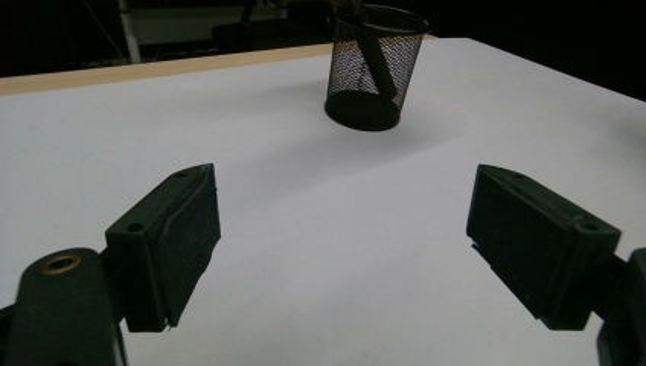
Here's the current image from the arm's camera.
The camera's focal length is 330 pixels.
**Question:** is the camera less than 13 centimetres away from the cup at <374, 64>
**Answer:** No

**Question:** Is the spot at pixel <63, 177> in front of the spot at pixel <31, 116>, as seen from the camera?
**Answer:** Yes

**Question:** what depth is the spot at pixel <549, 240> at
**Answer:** Roughly 7.3 centimetres

